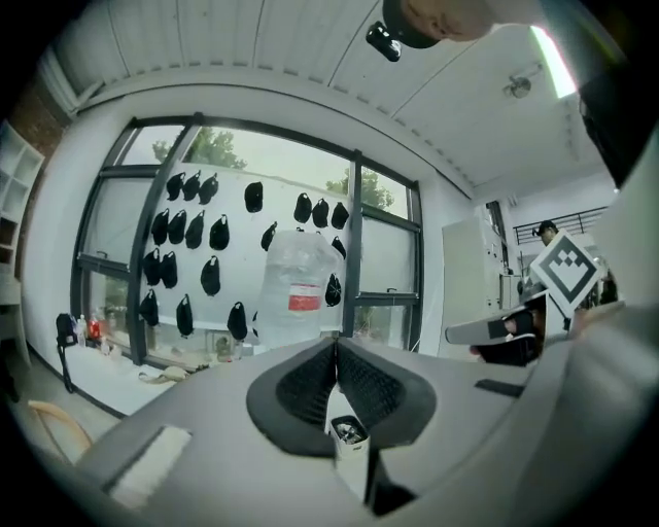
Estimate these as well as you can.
At what distance from the camera does the spot at pixel x=457, y=213 appear? Tell me briefly.
Answer:
About 1.696 metres from the camera.
Please report the distance between the lens and the spot at pixel x=191, y=308. Tell me briefly.
Answer:
About 0.851 metres from the camera.
Could you check if the spot at pixel x=362, y=356 is closer to the camera than 0.05 metres? Write 1 for yes and 0 for no.
Answer:
0
What depth does the camera see the spot at pixel x=238, y=190 at? Tell me briefly.
Answer:
1.050 metres.
how far away is the spot at pixel x=214, y=267 from the camera in this shot
Tell me briefly.
Answer:
0.947 metres, roughly.
How far is the spot at pixel x=263, y=178 from me, looking through this camera? Tell me briefly.
Answer:
That's 1.133 metres.
